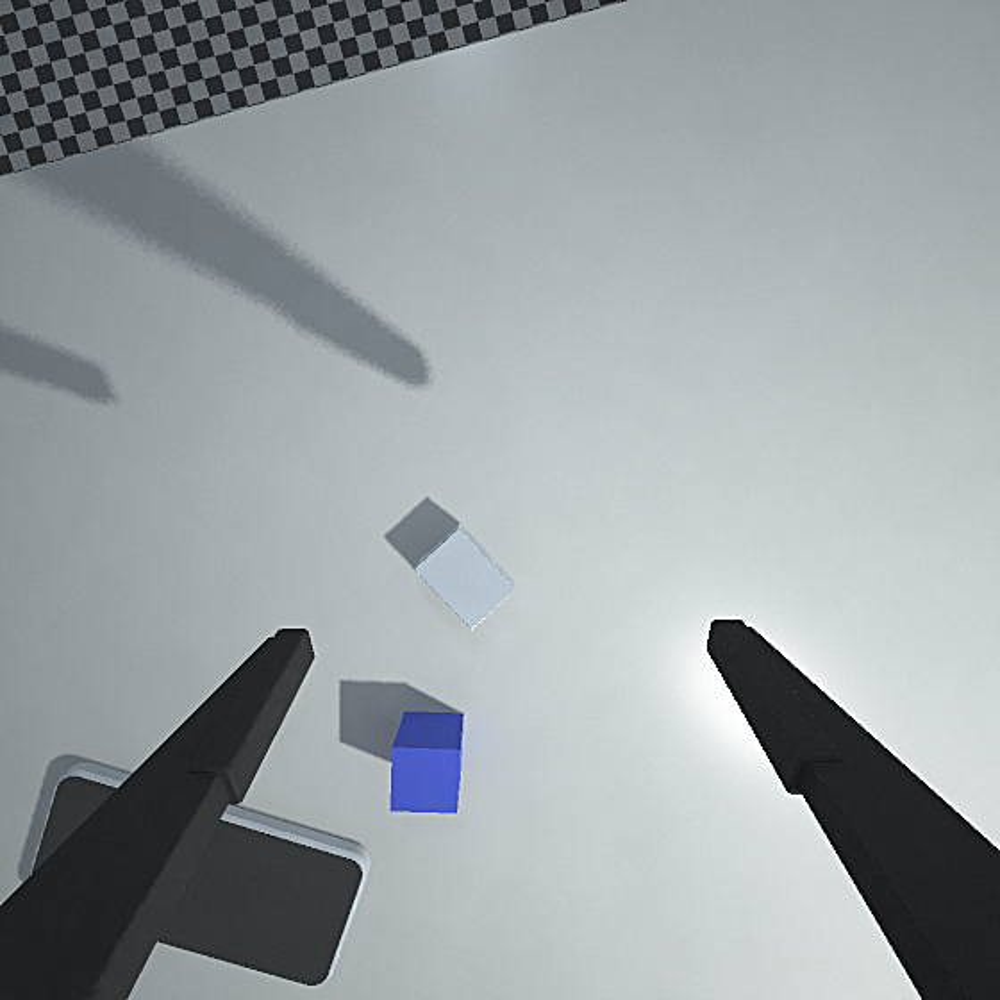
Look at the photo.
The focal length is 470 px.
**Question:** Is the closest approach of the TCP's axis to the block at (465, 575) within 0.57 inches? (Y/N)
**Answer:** N

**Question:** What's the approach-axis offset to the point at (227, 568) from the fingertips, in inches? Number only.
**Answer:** 3.3

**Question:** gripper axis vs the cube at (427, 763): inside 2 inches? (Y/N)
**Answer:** N

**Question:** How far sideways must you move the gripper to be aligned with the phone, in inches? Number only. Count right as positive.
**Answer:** -4.8

